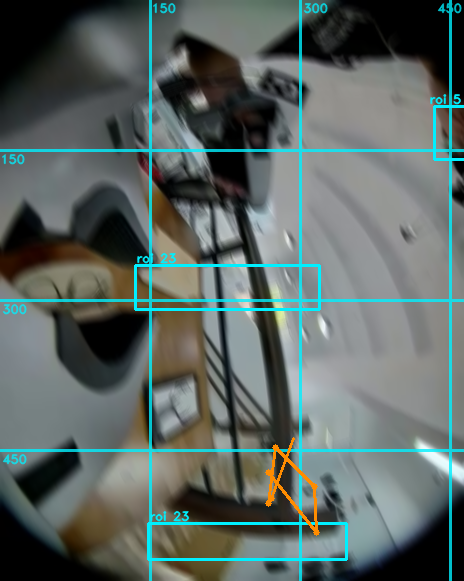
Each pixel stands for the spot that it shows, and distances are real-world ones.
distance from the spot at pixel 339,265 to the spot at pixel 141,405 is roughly five hundred six centimetres
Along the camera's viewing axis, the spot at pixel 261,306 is fifty-five centimetres out.
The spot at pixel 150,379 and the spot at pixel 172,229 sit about fifty centimetres from each other.
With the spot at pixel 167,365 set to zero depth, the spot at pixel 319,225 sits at three hundred sixty-six centimetres.
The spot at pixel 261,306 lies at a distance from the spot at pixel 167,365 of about forty centimetres.
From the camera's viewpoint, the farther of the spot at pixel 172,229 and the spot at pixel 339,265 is the spot at pixel 339,265.
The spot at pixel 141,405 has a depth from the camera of twenty centimetres.
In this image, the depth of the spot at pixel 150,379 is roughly twenty-five centimetres.
